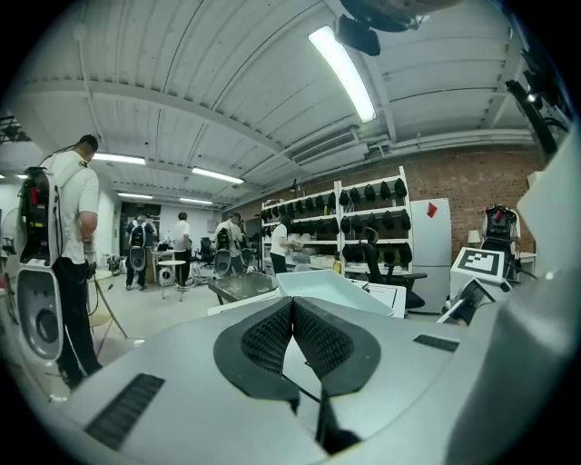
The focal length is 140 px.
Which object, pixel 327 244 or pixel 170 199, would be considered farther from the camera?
pixel 170 199

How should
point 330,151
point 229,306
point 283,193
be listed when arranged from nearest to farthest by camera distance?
point 229,306 → point 330,151 → point 283,193

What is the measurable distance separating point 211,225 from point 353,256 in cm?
507.8

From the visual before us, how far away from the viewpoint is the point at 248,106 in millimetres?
1527

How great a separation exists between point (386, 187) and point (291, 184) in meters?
2.565

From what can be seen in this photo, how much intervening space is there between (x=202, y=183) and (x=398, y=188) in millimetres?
4918

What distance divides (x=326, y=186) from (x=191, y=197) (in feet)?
15.147

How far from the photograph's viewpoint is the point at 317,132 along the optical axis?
2087mm

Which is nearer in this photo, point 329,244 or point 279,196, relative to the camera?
point 329,244

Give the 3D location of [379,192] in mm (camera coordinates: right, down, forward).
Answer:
(1485, -655, 2046)

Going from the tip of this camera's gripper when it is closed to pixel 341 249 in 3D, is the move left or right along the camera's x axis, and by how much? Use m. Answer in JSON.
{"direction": "right", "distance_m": 0.794}

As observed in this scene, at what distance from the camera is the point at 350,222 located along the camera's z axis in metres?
2.011

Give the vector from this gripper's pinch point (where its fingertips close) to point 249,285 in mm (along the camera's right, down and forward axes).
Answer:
(-405, 470, 1120)

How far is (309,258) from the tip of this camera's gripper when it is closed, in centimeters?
249.6

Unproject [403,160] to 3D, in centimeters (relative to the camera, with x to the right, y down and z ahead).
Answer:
(210.5, -132.3, 197.9)

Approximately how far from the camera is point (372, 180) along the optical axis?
237.4cm

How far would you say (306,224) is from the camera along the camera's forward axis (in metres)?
2.557

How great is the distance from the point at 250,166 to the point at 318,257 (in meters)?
2.788

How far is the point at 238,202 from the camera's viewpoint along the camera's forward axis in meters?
5.052

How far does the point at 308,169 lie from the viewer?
291.3cm

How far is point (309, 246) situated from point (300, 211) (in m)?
0.755

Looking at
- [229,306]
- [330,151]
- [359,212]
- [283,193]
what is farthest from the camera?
[283,193]

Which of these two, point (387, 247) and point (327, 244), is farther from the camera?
point (327, 244)

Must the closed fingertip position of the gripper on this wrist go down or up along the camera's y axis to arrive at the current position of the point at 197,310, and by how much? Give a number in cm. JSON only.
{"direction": "down", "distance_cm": 121.3}

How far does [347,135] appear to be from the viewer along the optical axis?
188.6cm

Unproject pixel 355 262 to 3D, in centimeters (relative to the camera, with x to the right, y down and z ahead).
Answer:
(103.5, 50.2, 206.2)

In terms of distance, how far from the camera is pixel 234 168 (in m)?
3.306
